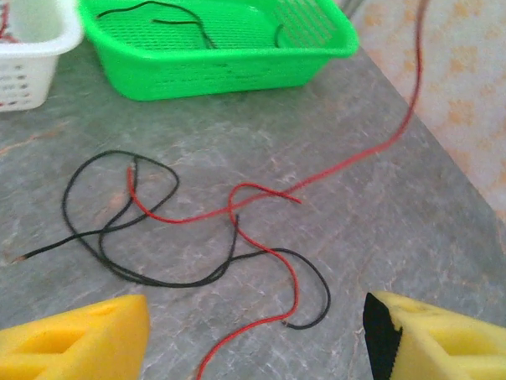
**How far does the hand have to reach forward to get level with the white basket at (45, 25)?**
approximately 10.9 in

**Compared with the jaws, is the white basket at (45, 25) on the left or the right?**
left

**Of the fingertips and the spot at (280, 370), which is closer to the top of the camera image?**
the fingertips

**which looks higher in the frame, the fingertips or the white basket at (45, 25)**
the white basket at (45, 25)

